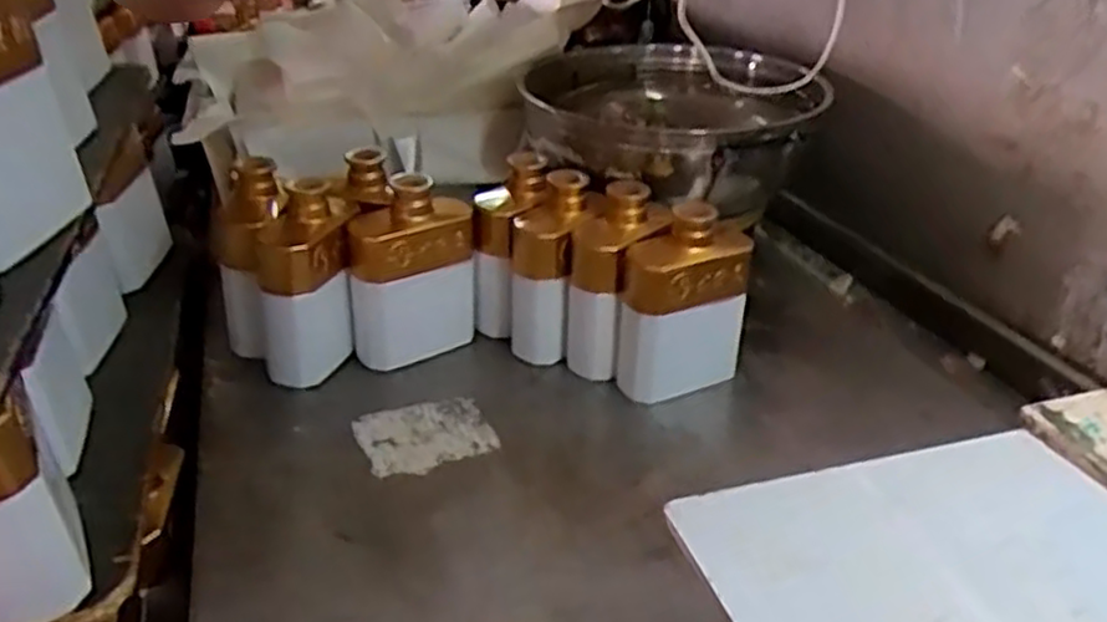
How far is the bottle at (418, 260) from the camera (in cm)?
78.5
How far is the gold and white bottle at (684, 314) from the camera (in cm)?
74.0
